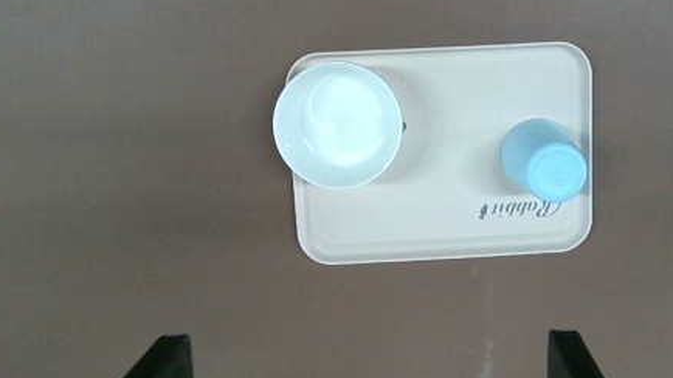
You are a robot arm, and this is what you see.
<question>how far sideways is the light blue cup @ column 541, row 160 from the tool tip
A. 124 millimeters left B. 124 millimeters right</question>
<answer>B</answer>
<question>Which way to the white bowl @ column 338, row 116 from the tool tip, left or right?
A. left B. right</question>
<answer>A</answer>
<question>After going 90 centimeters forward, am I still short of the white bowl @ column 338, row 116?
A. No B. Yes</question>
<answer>A</answer>
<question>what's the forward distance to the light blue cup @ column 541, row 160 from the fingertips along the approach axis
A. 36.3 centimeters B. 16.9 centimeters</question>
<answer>A</answer>
